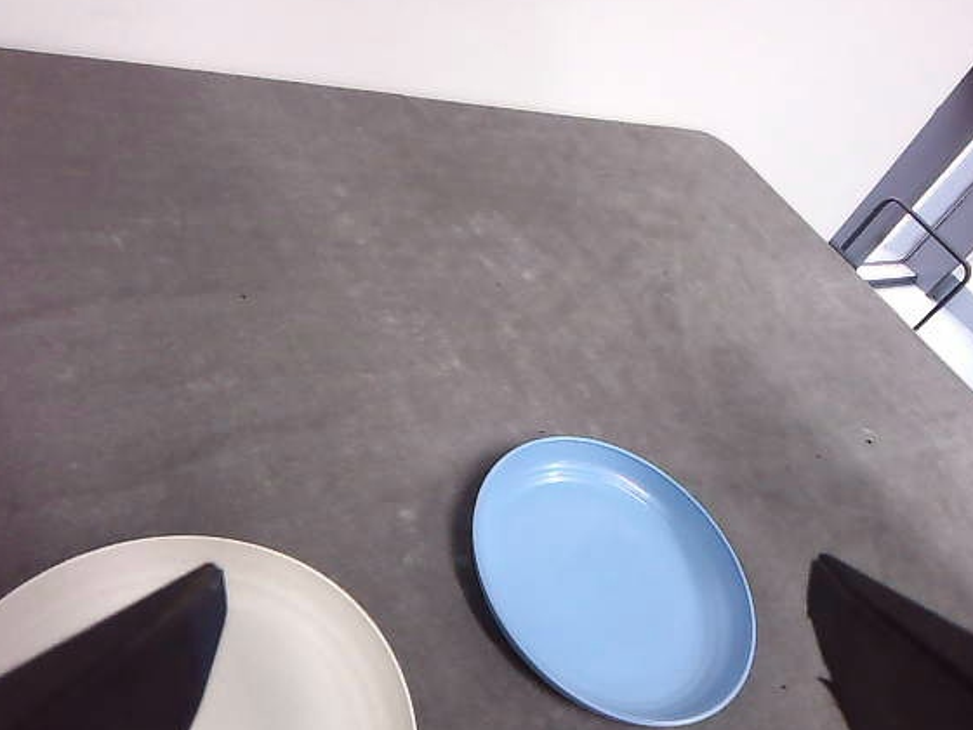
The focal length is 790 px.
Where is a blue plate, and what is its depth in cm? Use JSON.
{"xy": [612, 572], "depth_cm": 51.6}
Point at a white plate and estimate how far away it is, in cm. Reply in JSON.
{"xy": [308, 706], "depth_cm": 38.3}
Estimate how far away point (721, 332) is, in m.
0.81
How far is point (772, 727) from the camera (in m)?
0.49
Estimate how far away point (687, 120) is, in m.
1.15
